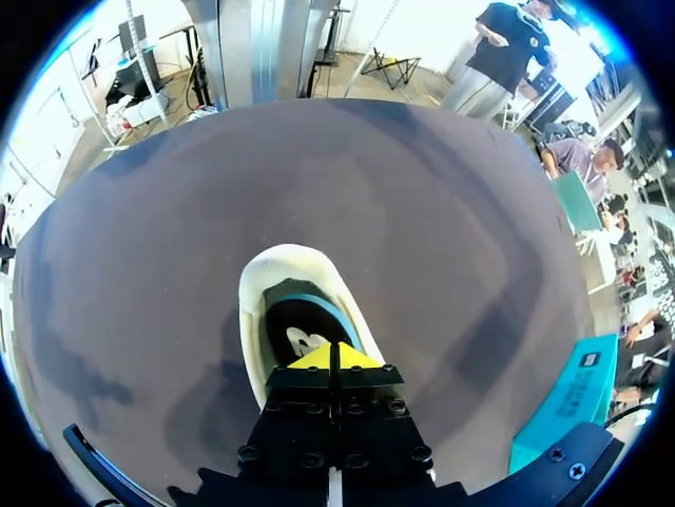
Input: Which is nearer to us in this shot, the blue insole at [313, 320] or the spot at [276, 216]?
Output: blue insole at [313, 320]
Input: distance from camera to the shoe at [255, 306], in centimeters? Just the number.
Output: 10.8
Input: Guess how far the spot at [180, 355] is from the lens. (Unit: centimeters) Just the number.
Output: 16.2
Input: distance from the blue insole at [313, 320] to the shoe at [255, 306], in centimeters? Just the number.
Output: 3.2
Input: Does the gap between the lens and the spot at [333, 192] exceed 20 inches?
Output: No.
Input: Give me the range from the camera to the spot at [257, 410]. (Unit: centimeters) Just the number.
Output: 16.2
